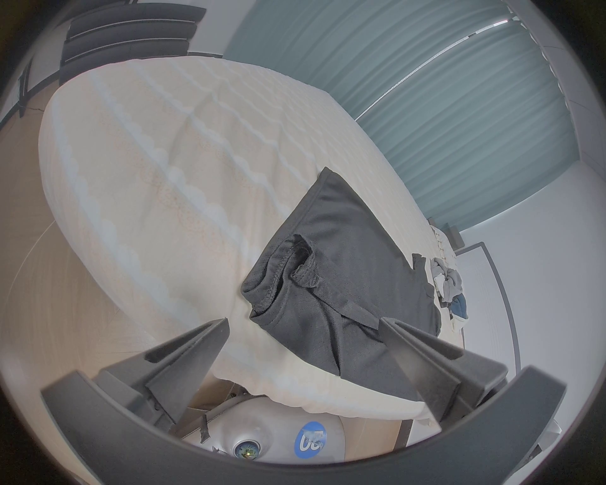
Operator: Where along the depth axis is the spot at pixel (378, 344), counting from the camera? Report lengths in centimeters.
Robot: 18.5 centimeters
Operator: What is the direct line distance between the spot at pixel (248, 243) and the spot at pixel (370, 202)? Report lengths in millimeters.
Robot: 351 millimeters
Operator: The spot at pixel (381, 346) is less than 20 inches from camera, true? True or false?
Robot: true
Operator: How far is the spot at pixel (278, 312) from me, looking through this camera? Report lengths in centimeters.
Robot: 12.6 centimeters
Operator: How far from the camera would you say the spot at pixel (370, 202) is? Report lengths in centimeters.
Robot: 39.4 centimeters
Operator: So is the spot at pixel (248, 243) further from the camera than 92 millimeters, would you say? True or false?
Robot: true
